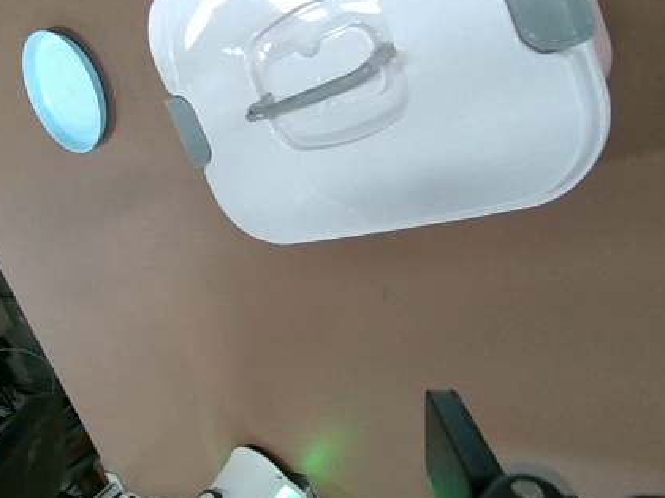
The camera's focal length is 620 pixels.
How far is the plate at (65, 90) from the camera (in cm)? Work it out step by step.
Physical size ≈ 18.0 cm
Opposite edges: (41, 30), (89, 148)
Size in pixels = √((89 - 41)² + (148 - 30)²) = 127 px
Depth = focal length × physical size / size in pixels = 620 × 18.0 / 127 = 87.9 cm
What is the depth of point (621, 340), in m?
0.521
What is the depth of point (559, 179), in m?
0.346
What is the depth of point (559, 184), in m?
0.347
